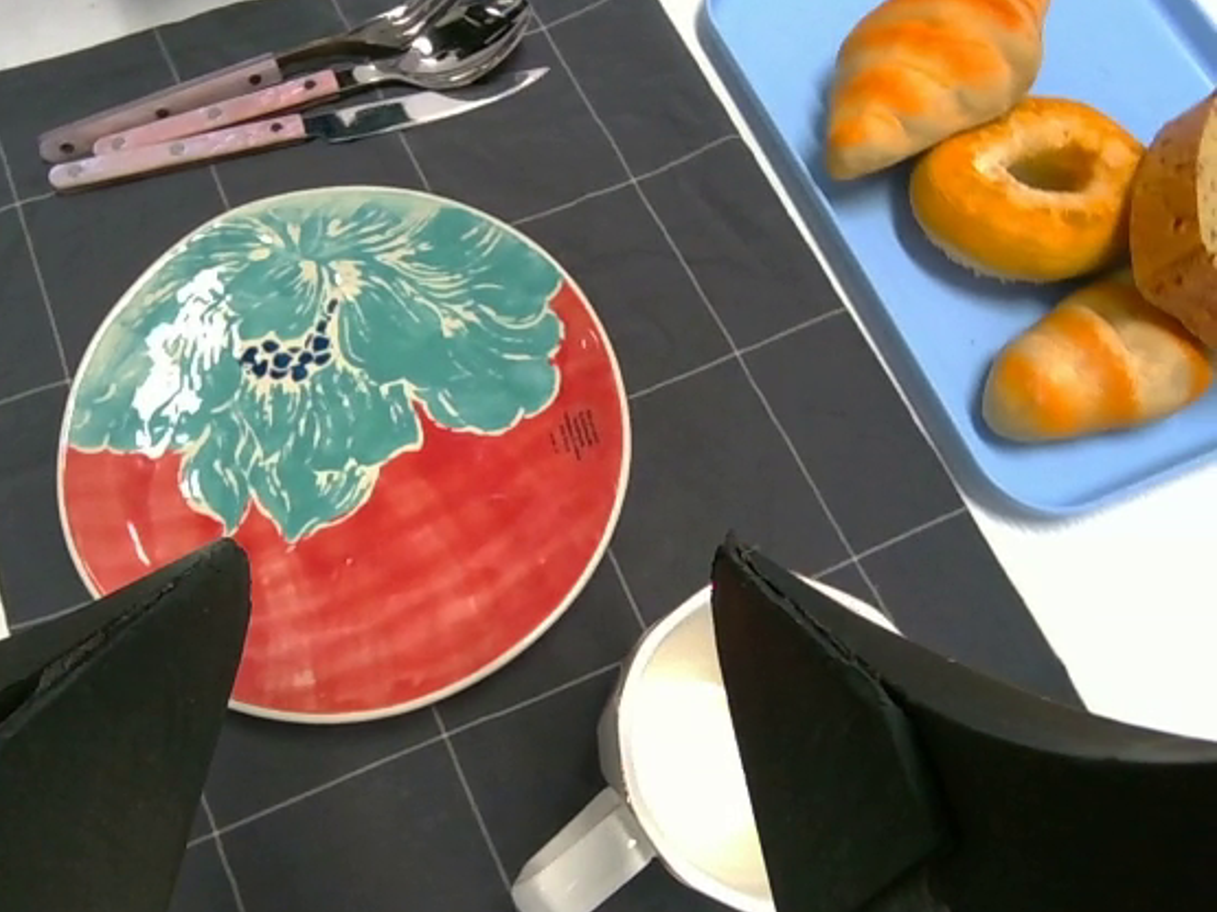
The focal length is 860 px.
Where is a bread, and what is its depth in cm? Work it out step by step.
Location: (941, 58)
Opposite edges: (830, 109), (1047, 8)
Size in pixels = √((1047 − 830)² + (109 − 8)²) = 239 px
Real size ≈ 10.2 cm
Distance = focal length × real size / size in pixels = 860 × 10.2 / 239 = 36.7 cm
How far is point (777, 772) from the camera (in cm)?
11.7
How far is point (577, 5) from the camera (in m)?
0.425
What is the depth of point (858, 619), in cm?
11.0
